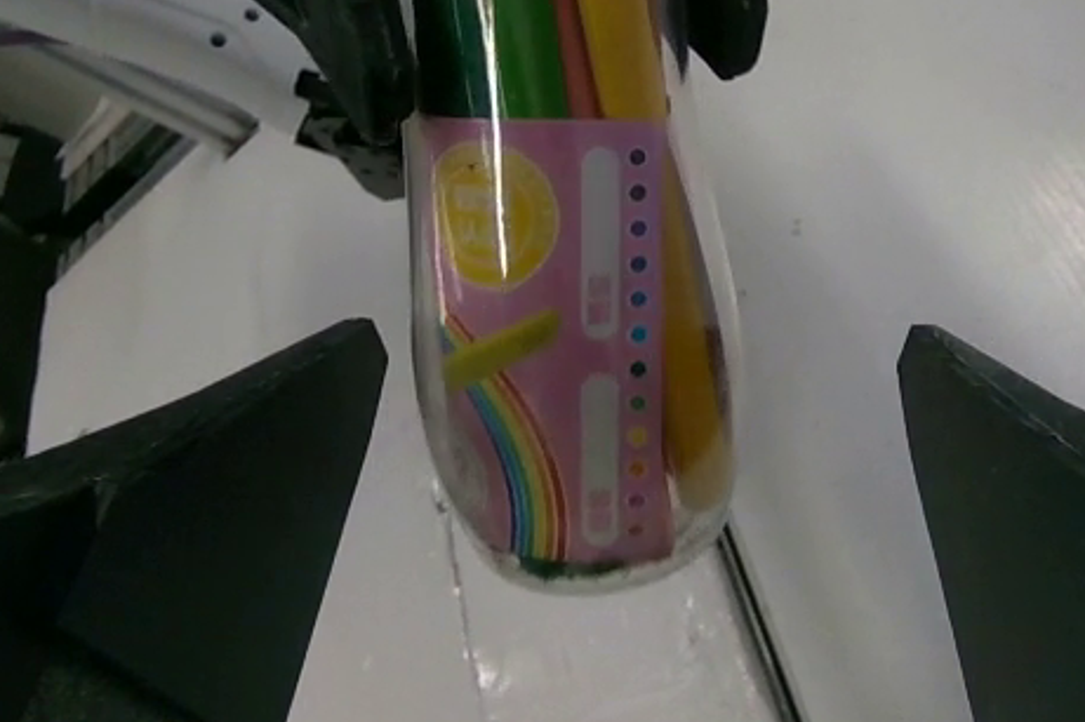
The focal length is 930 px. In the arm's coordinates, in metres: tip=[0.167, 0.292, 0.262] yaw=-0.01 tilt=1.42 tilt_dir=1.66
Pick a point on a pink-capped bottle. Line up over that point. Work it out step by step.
Pink-capped bottle: pixel (547, 255)
Going straight down, the gripper lands at: (636, 342)
Error right in the picture ~ 0.011 m, after correcting for the viewing angle (in raw pixels, the point is left of the landing spot)
Error up in the picture ~ -0.003 m
Picture right, in the arm's axes = (cos(yaw), sin(yaw)) = (cos(-0.01), sin(-0.01)) = (1.000, -0.010)
Picture up, in the arm's axes = (-sin(yaw), cos(yaw)) = (0.010, 1.000)
Move = error right * picture right + error up * picture up = 0.011 * (1.000, -0.010) + (-0.003) * (0.010, 1.000) = (0.011, -0.003) m
New position = tip + move = (0.167, 0.292) + (0.011, -0.003) = (0.178, 0.289) m
Distance to move = sqrt(0.011**2 + (-0.003)**2) = 0.011 m
Lined up already (within 0.02 m)? 0.011 < 0.02, so yes
